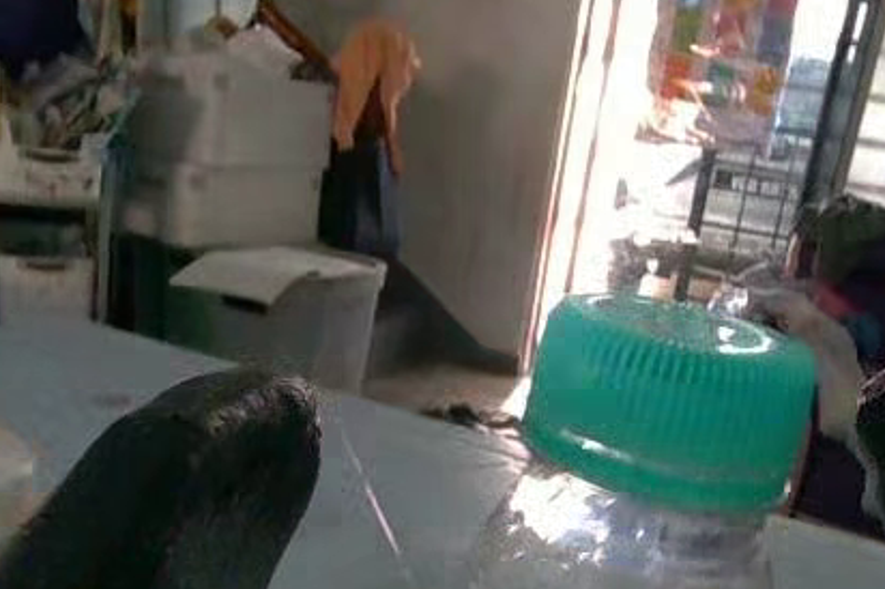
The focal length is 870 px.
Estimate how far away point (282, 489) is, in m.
0.090
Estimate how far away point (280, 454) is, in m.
0.088
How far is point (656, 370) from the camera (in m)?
0.084
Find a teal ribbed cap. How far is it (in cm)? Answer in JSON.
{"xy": [664, 403], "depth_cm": 8.5}
